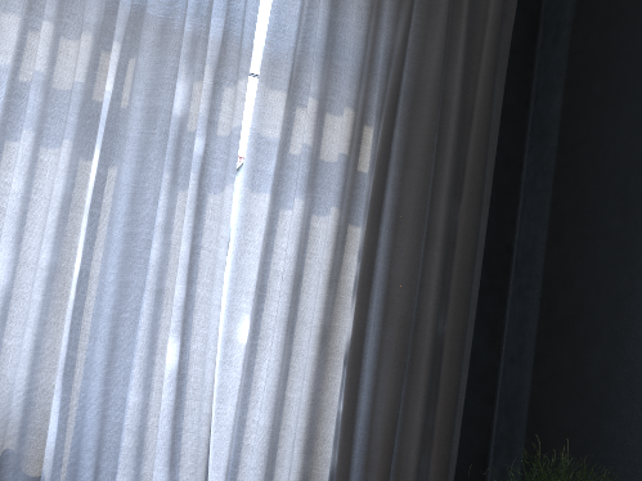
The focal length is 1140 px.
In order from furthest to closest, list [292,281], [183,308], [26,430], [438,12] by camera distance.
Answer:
[438,12], [292,281], [183,308], [26,430]

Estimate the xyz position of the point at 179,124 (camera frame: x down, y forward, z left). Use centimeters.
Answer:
(-37, 360, 45)

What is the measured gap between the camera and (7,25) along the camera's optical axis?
342 centimetres

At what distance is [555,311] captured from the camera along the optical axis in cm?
404

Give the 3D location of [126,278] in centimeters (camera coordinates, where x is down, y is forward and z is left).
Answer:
(12, 345, 59)

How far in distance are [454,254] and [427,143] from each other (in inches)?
15.5

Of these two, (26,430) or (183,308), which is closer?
(26,430)

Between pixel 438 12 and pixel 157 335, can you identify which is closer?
pixel 157 335

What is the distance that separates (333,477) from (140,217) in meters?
1.05

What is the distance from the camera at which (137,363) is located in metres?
3.44

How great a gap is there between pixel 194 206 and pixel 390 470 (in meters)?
1.08

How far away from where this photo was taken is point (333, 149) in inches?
150

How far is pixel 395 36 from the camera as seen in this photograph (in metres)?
4.02

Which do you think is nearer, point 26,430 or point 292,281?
point 26,430

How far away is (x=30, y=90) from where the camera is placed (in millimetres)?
3432

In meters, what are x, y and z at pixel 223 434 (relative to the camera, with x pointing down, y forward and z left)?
(0.61, 3.56, 0.31)

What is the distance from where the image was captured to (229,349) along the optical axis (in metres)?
3.60

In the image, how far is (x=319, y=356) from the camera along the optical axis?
3.74 m

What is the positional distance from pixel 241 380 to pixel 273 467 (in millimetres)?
292

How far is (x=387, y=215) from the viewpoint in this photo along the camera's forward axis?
392cm

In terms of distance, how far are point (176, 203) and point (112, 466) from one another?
0.82 meters

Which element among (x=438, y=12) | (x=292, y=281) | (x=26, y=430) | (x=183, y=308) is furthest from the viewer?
(x=438, y=12)

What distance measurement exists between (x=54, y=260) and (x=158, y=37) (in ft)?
2.63
